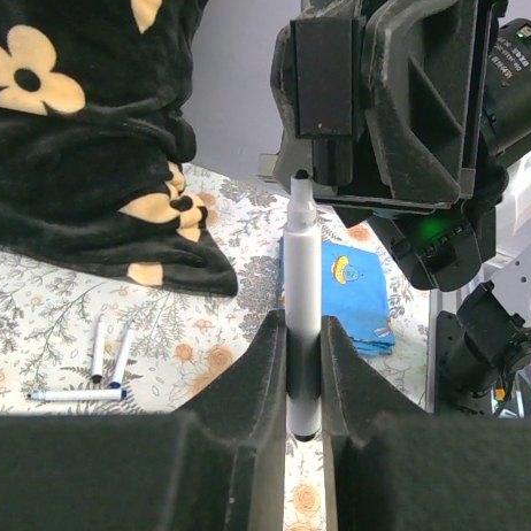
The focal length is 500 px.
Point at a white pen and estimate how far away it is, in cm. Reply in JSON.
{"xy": [300, 235], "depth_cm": 11.3}
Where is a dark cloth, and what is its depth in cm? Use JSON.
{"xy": [23, 140], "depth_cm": 52.4}
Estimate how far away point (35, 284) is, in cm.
54.6
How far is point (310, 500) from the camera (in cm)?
46.1
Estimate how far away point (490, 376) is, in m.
0.567
